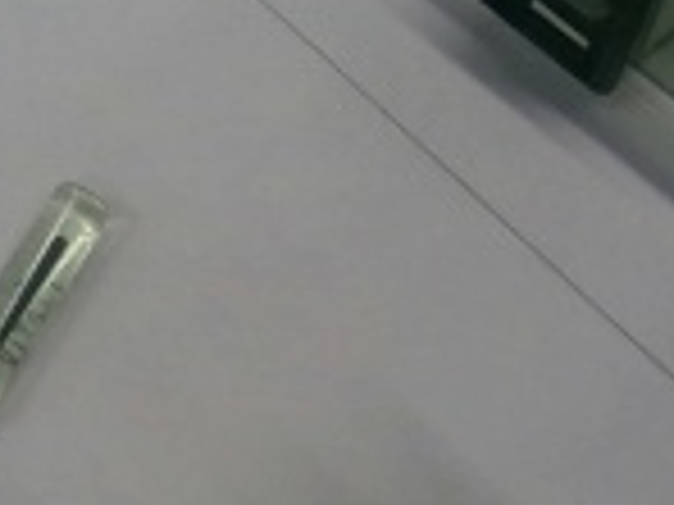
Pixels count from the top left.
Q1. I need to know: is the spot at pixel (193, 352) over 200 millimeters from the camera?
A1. no

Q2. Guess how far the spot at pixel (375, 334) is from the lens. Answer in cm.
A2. 15.7 centimeters

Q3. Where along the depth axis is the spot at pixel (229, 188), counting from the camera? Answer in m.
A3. 0.169 meters

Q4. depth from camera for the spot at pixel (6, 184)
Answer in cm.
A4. 17.1 centimeters

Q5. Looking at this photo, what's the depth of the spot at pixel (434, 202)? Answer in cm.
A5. 16.7 centimeters

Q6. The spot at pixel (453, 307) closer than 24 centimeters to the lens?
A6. yes

